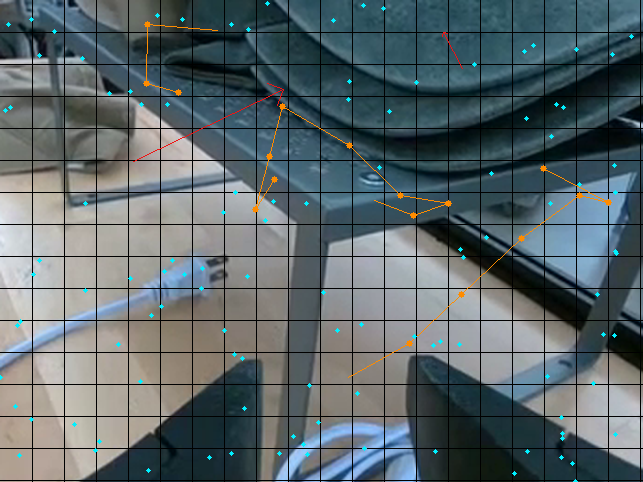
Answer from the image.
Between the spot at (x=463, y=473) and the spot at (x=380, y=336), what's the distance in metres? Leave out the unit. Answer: 0.277
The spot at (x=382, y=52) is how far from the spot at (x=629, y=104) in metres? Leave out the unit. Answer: 0.082
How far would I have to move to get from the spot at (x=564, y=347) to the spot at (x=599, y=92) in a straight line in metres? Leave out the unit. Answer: 0.209
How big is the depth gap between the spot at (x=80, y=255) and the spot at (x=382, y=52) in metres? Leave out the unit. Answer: 0.174
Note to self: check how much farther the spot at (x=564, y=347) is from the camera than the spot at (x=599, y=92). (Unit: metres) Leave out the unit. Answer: 0.165
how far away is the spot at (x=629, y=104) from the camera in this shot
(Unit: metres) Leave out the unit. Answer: 0.207
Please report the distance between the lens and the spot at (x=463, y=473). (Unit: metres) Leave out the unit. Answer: 0.081
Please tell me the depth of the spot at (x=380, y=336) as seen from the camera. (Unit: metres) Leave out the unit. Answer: 0.356
